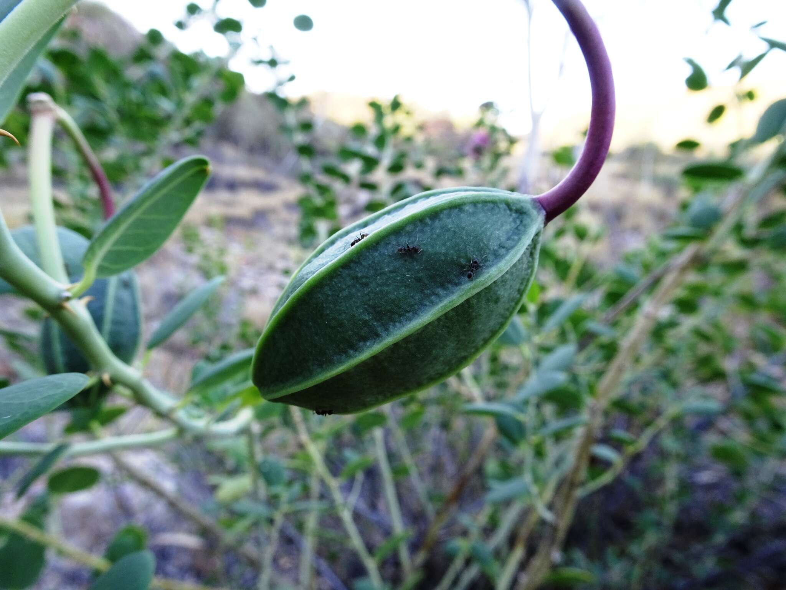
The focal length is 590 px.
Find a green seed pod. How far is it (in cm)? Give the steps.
Position in the image: (398, 299)
Edge pixels: (259, 388), (542, 209)
Apparent size = sqrt((542 - 259)**2 + (388 - 209)**2) = 335 px
Physical size ~ 4.6 cm
Depth = focal length * physical size / apparent size = 590 * 4.6 / 335 = 8.1 cm
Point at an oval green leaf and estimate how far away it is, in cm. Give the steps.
Position in the image: (146, 219)
Edge pixels: (77, 289), (206, 159)
Apparent size = sqrt((206 - 77)**2 + (289 - 159)**2) = 183 px
Physical size ~ 3.0 cm
Depth = focal length * physical size / apparent size = 590 * 3.0 / 183 = 9.7 cm
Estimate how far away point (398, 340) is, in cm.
7.8
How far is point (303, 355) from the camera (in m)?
0.082
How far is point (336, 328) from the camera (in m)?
0.080
